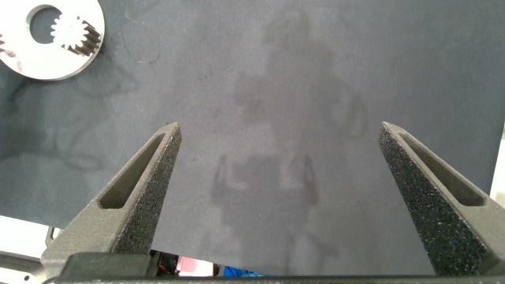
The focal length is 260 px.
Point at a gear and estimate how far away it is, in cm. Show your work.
Position in the image: (76, 35)
Edge pixels: (67, 49), (83, 20)
Apparent size = √((83 - 67)² + (49 - 20)²) = 33 px
True size ≈ 3.8 cm
Depth = focal length × true size / apparent size = 260 × 3.8 / 33 = 29.9 cm
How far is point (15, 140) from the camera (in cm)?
32.3
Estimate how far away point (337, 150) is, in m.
0.326
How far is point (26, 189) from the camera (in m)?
0.321
